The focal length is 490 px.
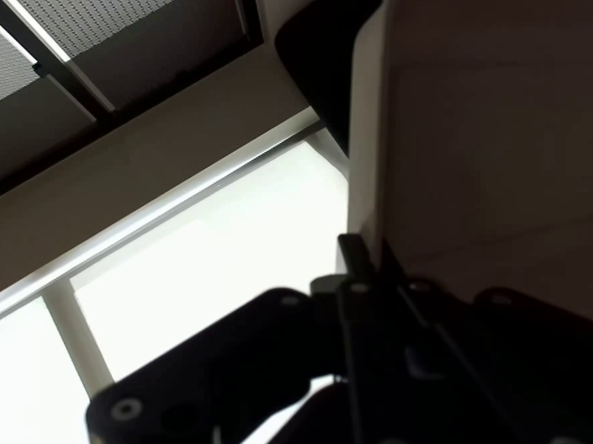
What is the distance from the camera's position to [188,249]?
133.7 cm

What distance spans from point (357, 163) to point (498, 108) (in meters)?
0.089

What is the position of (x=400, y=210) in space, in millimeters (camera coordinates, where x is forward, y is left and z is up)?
(212, -45, 5)

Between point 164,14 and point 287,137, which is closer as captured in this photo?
point 164,14

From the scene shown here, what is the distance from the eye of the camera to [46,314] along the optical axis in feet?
4.262

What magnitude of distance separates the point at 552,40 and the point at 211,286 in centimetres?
117.7

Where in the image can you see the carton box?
(520, 145)

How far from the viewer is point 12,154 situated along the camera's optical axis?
126.1cm

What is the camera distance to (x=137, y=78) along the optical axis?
129.3cm

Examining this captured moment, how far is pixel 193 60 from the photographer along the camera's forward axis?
1.356 meters

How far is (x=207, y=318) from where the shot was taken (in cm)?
129.4

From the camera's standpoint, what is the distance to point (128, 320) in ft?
4.252

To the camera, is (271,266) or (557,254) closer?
(557,254)

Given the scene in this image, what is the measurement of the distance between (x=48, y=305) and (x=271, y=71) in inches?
35.75

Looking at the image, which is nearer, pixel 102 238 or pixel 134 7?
pixel 134 7

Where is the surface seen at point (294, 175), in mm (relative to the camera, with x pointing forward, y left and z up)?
(1386, 7, 133)

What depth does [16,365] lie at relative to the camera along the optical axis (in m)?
1.264

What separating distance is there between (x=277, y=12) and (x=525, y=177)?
125.7cm
